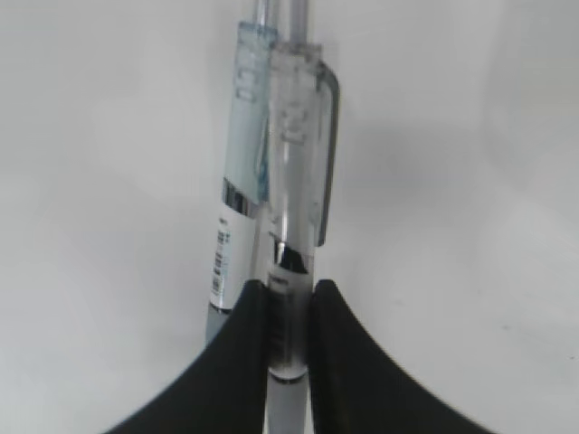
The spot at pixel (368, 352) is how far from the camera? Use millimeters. Its depth is about 82 mm.
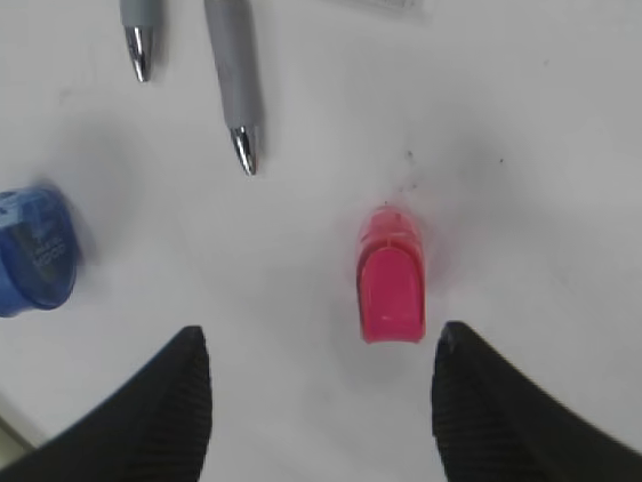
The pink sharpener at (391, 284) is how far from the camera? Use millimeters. Its depth is about 155 mm.
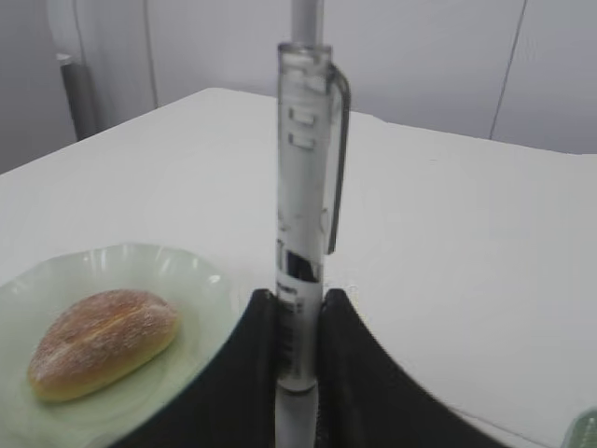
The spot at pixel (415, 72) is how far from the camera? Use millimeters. Its depth is about 918 mm.
